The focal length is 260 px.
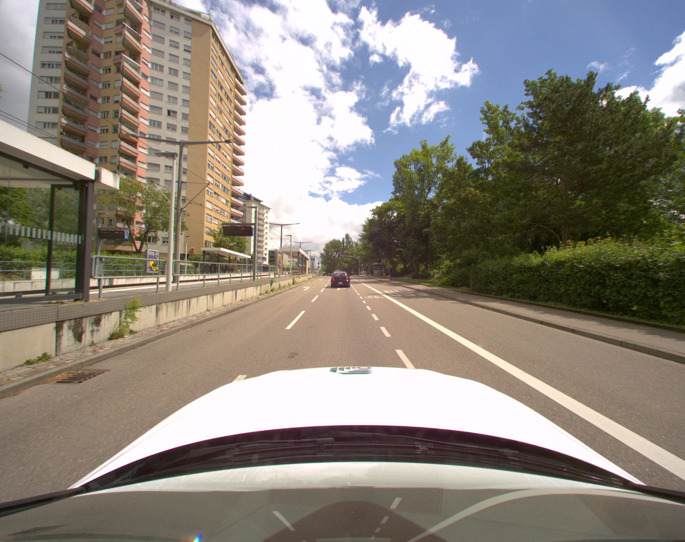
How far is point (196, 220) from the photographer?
51.1 m

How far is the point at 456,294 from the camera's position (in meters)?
14.2

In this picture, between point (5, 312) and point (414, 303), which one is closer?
point (5, 312)

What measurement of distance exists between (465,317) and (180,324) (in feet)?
27.1

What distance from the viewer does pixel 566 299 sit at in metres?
8.82

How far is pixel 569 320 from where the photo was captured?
6.86 meters

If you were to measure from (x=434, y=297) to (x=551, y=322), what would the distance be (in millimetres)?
7125

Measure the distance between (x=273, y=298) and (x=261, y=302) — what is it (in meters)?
1.94

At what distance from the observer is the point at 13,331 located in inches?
147

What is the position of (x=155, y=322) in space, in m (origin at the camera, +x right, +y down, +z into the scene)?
(-4.96, 1.34, 6.63)

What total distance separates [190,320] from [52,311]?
11.2ft

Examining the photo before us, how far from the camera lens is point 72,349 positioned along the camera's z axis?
15.0 feet

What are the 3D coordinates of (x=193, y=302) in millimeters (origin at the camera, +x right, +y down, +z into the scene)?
(-4955, 1059, 8265)

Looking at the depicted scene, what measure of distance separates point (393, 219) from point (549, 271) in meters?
37.0

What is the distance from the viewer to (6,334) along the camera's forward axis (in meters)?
3.68

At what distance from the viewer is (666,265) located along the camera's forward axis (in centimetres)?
640

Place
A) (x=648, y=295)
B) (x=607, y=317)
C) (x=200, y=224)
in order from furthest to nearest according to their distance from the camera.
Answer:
(x=200, y=224)
(x=607, y=317)
(x=648, y=295)

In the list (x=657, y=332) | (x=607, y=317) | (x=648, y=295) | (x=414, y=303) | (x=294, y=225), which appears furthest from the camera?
(x=294, y=225)

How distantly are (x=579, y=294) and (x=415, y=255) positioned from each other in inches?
982

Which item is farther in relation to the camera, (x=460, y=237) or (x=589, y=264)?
(x=460, y=237)

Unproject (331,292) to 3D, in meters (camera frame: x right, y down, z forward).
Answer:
(-1.08, 1.57, 17.62)

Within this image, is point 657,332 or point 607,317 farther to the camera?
point 607,317

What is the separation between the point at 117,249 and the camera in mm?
44333
